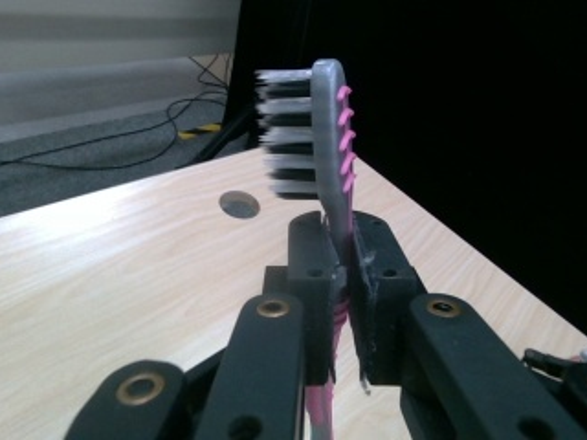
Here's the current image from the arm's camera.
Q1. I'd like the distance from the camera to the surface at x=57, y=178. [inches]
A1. About 51.0 in

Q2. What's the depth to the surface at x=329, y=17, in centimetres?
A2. About 120.5 cm

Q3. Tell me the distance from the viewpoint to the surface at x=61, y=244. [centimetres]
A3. About 36.5 cm

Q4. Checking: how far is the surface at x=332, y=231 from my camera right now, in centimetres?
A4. About 9.3 cm

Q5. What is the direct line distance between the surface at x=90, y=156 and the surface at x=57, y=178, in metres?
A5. About 0.161 m

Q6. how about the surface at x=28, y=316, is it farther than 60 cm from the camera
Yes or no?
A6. No

